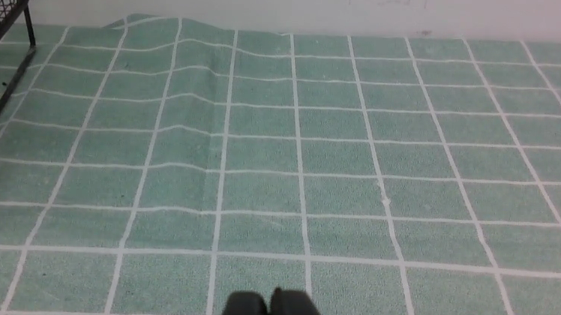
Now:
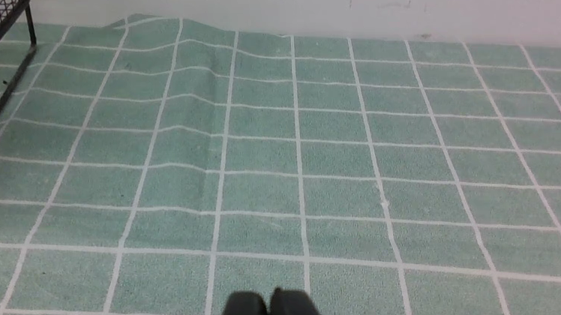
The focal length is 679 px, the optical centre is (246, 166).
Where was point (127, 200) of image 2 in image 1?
[127, 201]
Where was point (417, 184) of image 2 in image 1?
[418, 182]
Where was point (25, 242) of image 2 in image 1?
[26, 244]
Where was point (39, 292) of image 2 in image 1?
[40, 294]
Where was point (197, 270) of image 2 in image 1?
[198, 270]
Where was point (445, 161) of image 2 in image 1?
[447, 158]
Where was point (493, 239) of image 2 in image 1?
[495, 236]
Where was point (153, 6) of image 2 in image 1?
[152, 5]
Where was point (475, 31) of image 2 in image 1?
[475, 27]
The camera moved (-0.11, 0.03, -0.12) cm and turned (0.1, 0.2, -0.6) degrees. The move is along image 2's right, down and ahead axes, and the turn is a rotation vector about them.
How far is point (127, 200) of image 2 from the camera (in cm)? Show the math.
In image 1: (127, 201)
Lens distortion: small
Corrected for the turn = (127, 201) rotated by (-0.1, -0.2, 0.6) degrees = (124, 201)
Parallax in x = 124 - 127 = -3 px, too small to triangulate
Depth by eye ≈ 40.2 cm
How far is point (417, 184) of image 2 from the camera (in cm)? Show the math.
In image 1: (418, 182)
Lens distortion: small
Corrected for the turn = (418, 182) rotated by (-0.1, -0.2, 0.6) degrees = (415, 185)
Parallax in x = 415 - 417 = -2 px, too small to triangulate
Depth by eye ≈ 43.2 cm
